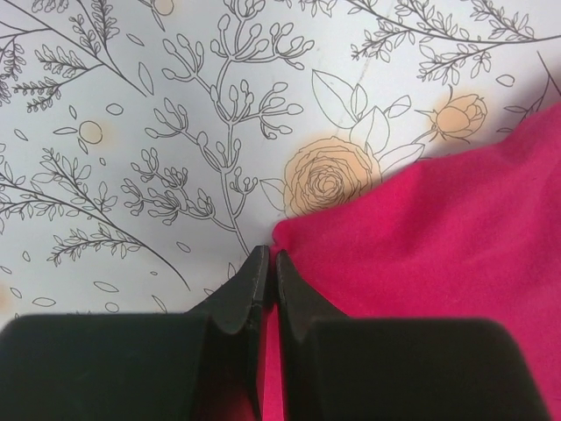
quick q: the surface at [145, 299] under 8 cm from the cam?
No.

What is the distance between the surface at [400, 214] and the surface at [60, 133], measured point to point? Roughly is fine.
14 cm.

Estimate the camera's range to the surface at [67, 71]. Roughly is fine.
12 cm.

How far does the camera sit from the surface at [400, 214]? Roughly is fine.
14 cm.

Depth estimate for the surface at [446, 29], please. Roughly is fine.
12 cm.

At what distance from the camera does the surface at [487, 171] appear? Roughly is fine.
13 cm.

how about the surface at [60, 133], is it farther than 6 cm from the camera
Yes.

